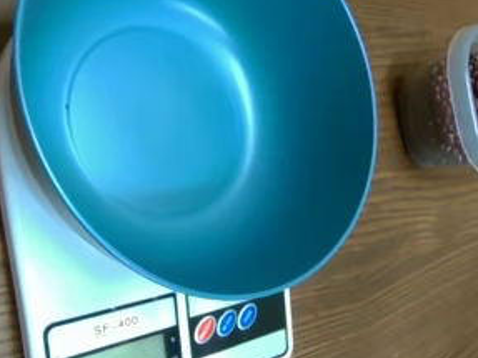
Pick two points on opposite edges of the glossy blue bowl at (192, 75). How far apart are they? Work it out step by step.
True span: about 15.8 cm
Edges: (20, 104), (373, 104)
Apparent span = 373 - 20 = 353 px
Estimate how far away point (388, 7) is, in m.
0.45
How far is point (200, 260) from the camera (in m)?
0.24
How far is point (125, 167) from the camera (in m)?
0.25
